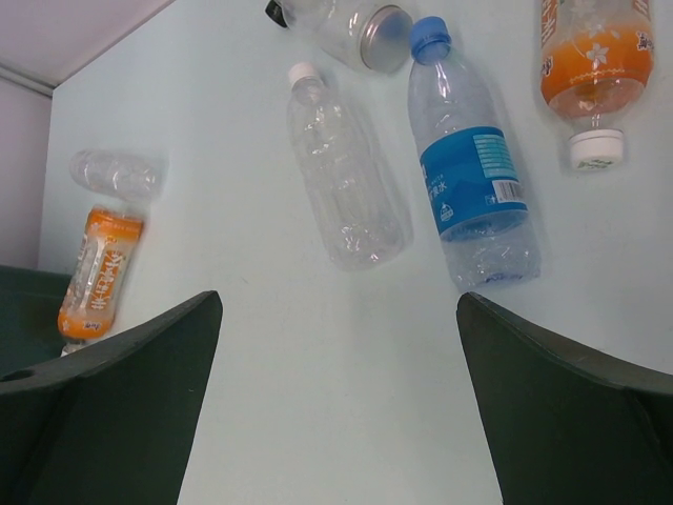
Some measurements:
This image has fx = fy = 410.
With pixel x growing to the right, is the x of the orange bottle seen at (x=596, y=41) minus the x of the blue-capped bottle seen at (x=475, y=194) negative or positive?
positive
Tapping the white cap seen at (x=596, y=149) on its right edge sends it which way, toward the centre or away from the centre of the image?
toward the centre
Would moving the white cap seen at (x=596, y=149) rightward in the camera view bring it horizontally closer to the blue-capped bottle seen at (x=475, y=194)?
no
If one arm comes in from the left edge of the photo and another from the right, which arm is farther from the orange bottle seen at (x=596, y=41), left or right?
left
